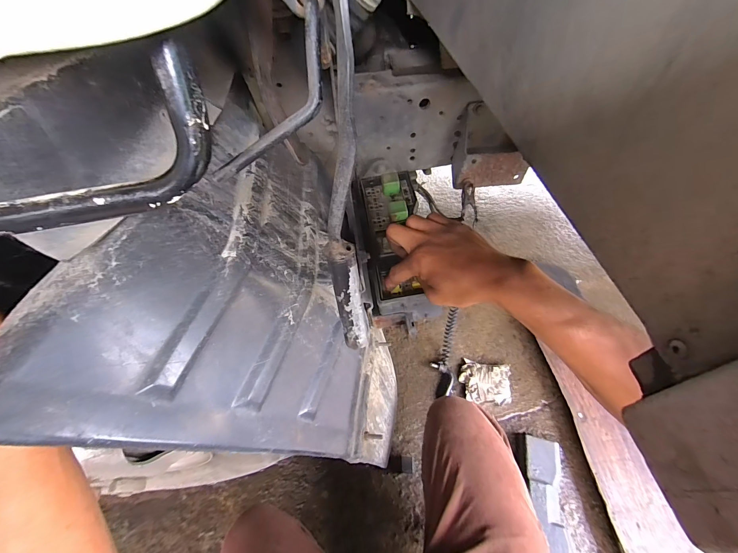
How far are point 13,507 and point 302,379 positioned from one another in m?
0.195

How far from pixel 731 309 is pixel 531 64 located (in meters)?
0.166

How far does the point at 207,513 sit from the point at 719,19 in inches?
39.66

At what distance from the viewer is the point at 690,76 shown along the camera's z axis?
4.18 inches

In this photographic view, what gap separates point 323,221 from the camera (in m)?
0.392

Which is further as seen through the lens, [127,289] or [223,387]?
[223,387]

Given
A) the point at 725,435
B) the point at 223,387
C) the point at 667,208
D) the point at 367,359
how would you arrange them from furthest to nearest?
the point at 367,359 > the point at 223,387 > the point at 667,208 > the point at 725,435

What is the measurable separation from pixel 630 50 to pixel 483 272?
0.667 ft

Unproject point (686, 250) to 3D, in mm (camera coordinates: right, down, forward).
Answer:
(118, -10, 117)

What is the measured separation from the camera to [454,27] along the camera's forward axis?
0.299 metres

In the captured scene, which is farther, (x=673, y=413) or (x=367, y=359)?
(x=367, y=359)

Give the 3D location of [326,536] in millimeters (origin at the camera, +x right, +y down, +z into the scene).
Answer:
(-94, 574, 694)

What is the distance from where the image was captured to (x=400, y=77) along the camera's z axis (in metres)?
0.529

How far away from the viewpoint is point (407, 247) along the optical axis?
1.182 feet

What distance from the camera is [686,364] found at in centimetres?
11.9

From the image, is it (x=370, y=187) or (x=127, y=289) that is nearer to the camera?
(x=127, y=289)

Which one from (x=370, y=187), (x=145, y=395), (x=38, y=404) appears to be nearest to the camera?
(x=38, y=404)

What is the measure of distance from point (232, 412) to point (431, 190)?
4.711 feet

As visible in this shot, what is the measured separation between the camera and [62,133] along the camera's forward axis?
17.8 cm

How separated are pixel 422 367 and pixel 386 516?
1.211ft

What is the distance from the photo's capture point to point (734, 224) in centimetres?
10.0

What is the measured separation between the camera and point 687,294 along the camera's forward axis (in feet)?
0.385

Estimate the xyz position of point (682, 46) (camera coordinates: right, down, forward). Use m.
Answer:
(0.106, -0.078, 0.107)
